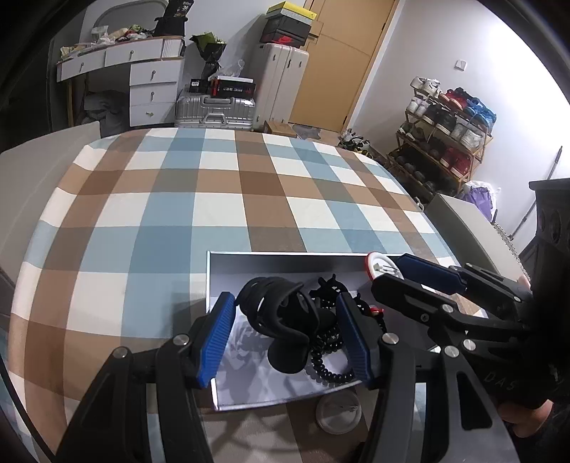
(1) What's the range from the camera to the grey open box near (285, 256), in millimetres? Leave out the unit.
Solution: 155
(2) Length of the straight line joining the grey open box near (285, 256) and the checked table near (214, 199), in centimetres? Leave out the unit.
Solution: 15.9
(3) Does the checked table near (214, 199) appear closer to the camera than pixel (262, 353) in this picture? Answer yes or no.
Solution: No.
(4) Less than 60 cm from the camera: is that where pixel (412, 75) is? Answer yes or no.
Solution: No.
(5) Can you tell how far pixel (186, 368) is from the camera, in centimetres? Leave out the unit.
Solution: 6.2
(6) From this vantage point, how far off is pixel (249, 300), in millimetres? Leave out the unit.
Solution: 102
